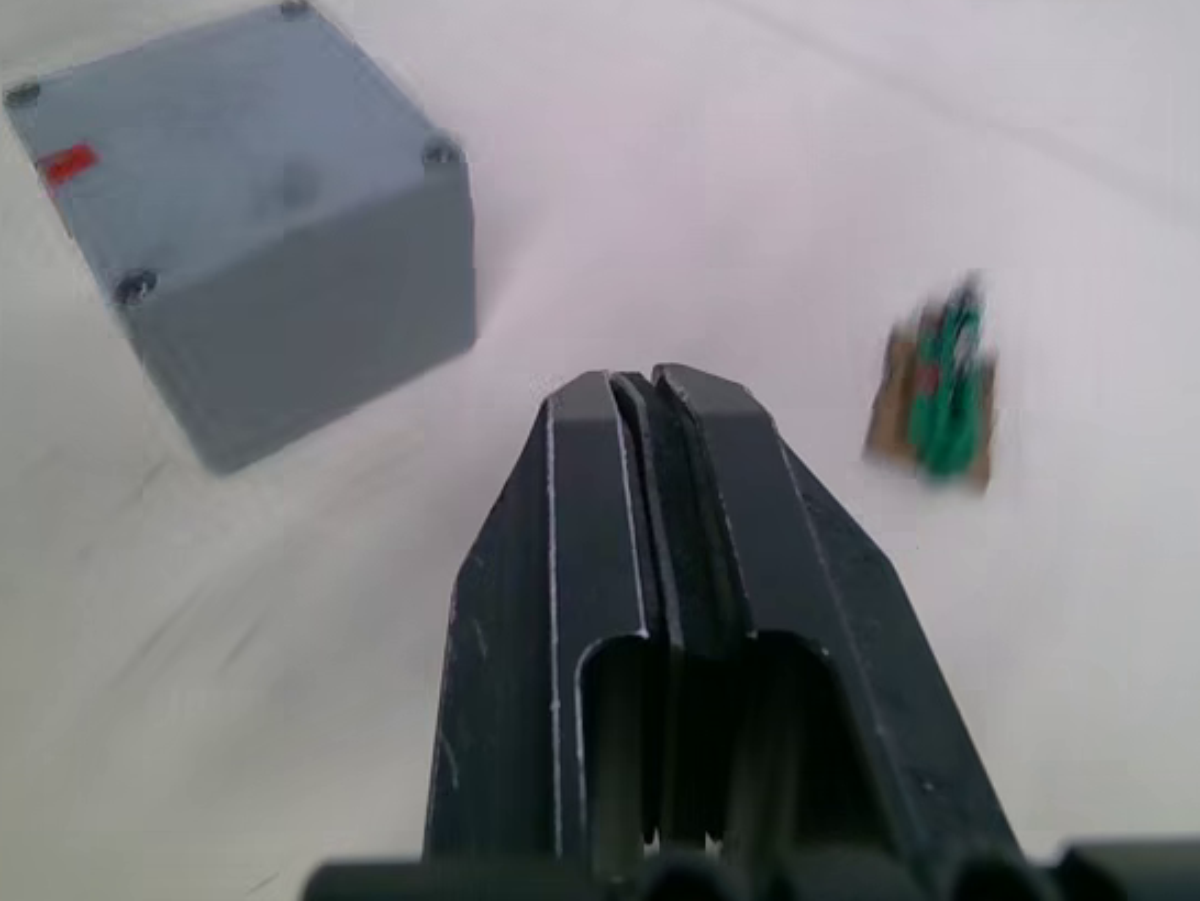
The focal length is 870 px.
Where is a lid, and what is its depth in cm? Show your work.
Location: (225, 121)
Endpoints: (57, 204), (374, 68)
Span in pixels = sqrt((374 - 57)**2 + (204 - 68)**2) = 345 px
Real span ~ 6.9 cm
Distance = focal length * real span / span in pixels = 870 * 6.9 / 345 = 17.4 cm
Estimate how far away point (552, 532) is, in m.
0.066
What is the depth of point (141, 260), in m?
0.147
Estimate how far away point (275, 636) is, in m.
0.162
